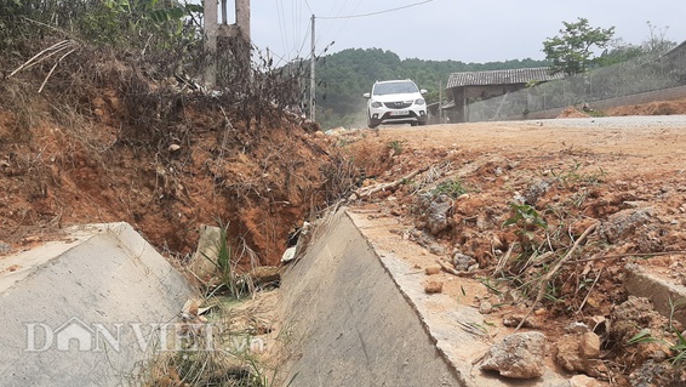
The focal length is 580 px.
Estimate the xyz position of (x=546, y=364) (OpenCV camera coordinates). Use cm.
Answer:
(78, 66, 223)

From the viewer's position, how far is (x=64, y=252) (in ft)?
13.3

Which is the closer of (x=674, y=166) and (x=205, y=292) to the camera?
(x=674, y=166)

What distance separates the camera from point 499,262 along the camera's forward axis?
330cm

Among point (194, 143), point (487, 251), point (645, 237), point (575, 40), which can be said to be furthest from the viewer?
point (575, 40)

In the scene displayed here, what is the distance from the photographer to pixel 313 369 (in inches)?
143

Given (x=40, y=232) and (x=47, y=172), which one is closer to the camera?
(x=40, y=232)

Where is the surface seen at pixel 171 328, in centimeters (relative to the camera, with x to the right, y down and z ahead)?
(-141, 110, 472)

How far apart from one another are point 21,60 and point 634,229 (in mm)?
6307

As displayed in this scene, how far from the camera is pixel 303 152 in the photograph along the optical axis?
7.72 metres

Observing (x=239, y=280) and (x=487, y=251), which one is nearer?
(x=487, y=251)

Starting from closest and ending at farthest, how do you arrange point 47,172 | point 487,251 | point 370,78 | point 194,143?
point 487,251, point 47,172, point 194,143, point 370,78

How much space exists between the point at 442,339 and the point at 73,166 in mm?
4956

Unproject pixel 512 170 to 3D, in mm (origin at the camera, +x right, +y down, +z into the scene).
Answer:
(1402, -191, 4771)

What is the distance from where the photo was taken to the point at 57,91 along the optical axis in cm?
641

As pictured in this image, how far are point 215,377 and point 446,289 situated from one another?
1.94 meters

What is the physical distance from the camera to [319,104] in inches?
416

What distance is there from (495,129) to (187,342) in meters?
6.34

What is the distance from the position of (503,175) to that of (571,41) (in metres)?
33.2

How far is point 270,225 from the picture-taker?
7.08 meters

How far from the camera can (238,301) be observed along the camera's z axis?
579 cm

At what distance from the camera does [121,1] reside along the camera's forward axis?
12731mm

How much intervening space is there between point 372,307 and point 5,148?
13.5 feet
